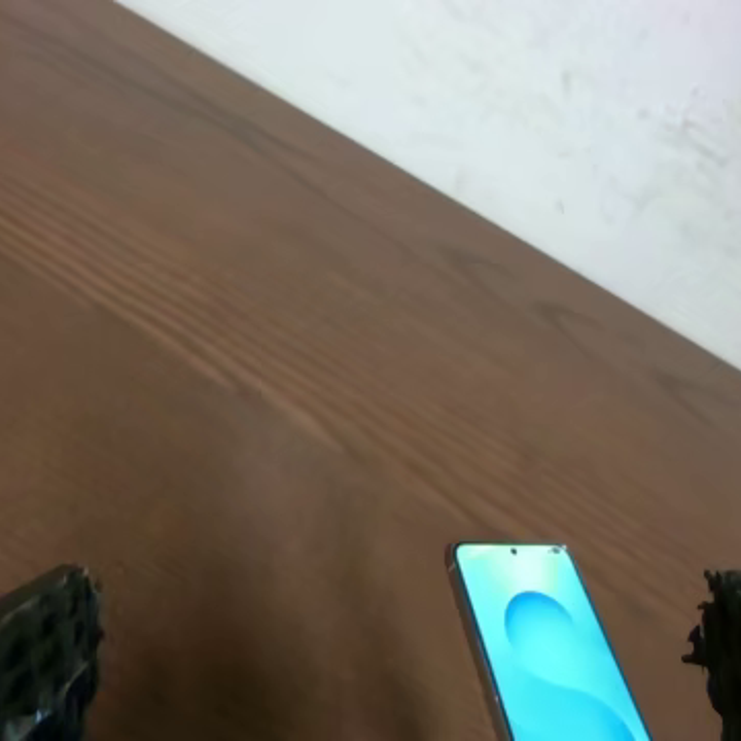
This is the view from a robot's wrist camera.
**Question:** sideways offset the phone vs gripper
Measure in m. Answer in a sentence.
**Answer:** The lateral move that lines the hand up with the phone is 0.064 meters right.

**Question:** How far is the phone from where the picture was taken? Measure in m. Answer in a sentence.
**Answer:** Relative to the camera, the phone sits at a depth of 0.278 meters.

